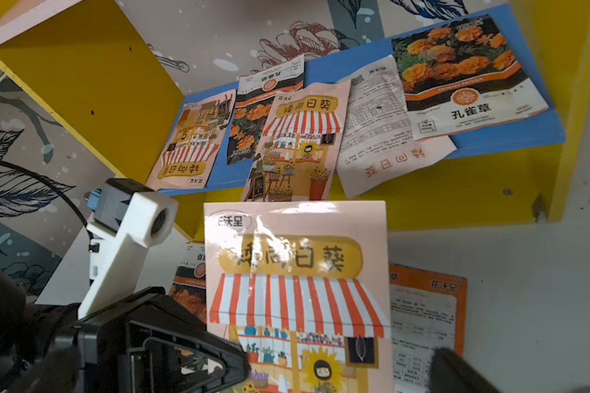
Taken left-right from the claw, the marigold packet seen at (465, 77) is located twenty-three centimetres right.
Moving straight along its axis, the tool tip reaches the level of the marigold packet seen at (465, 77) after thirty-two centimetres.
